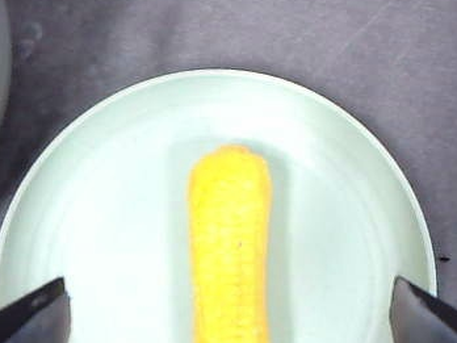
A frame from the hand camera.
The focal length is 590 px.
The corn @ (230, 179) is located 5.4 in from the end effector's fingertips.
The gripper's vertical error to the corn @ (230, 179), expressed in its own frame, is 1.0 in down.
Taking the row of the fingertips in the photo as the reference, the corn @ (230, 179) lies above it.
